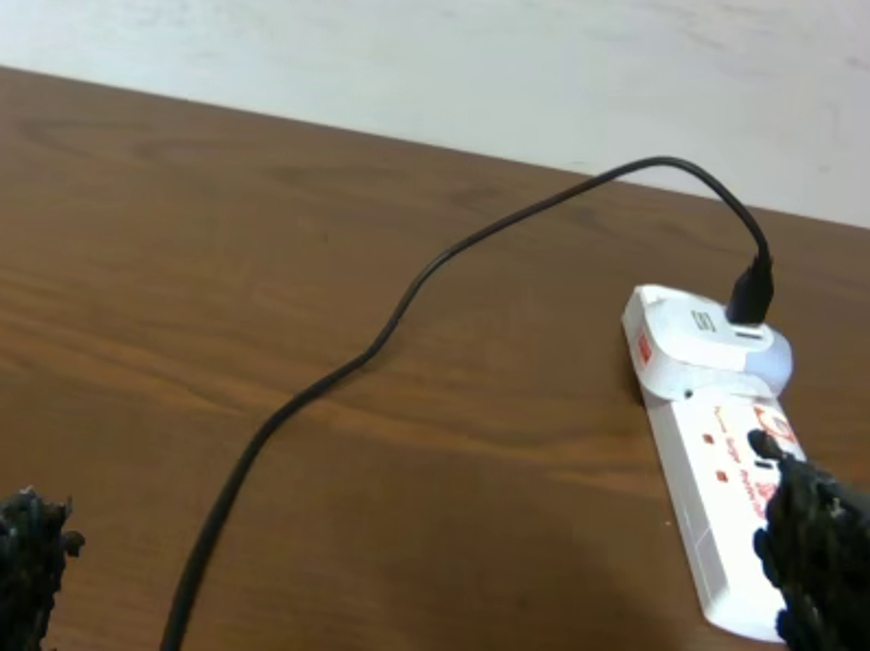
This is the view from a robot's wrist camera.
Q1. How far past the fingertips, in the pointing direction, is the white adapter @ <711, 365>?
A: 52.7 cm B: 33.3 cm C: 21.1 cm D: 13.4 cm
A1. C

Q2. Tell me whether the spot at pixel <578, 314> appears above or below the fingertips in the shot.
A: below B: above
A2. B

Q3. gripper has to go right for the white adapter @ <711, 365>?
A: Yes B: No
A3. A

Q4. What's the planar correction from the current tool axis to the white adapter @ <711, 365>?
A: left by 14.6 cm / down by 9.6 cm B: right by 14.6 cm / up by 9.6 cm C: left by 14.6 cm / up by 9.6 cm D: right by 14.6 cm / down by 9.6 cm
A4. D

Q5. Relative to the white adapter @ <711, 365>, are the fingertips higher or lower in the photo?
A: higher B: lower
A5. B

